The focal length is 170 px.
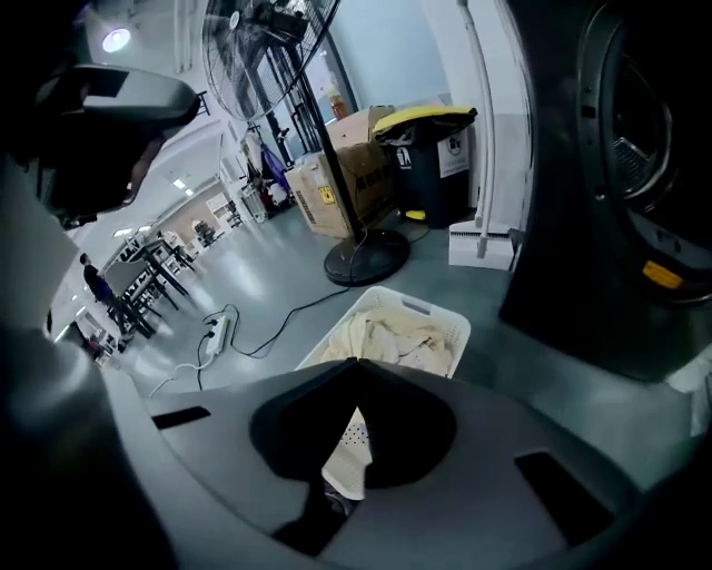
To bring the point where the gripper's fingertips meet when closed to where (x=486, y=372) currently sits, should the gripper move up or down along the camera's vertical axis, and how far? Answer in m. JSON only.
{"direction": "down", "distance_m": 0.166}

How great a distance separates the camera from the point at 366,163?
84.9 centimetres

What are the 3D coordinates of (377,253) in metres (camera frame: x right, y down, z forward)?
(0.081, -0.109, 0.712)

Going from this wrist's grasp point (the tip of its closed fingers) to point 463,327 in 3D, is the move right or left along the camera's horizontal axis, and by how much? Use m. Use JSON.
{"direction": "right", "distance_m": 0.207}

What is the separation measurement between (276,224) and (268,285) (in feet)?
4.813

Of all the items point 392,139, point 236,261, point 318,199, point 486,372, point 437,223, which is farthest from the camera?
point 236,261

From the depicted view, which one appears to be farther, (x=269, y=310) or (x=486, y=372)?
(x=269, y=310)

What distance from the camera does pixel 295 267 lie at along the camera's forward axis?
939 mm

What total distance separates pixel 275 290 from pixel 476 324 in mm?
881

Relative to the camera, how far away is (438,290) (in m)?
0.532

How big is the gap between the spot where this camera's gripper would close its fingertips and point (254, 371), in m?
0.589

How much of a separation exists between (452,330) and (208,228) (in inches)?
239.07

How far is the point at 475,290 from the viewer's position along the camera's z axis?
1.569 ft

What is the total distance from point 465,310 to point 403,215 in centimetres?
70.6

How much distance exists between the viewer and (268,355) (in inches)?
20.68

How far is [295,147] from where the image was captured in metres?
1.918

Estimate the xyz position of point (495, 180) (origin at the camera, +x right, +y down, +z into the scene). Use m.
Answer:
(0.596, -0.426, 0.549)

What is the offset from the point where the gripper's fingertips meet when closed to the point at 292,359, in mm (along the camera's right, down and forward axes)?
(-209, 208, 386)

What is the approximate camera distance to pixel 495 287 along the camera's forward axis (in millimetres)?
455

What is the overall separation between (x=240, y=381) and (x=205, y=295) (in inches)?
44.63

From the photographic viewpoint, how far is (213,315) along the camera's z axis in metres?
0.845

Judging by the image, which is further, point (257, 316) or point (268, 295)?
point (268, 295)

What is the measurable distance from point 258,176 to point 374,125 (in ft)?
8.853

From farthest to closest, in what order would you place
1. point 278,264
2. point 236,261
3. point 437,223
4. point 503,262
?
point 236,261 > point 278,264 > point 437,223 > point 503,262

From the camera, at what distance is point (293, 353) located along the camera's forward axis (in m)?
0.509

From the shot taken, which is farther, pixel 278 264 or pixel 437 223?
pixel 278 264

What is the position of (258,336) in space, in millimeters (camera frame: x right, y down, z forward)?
(-409, 237, 606)
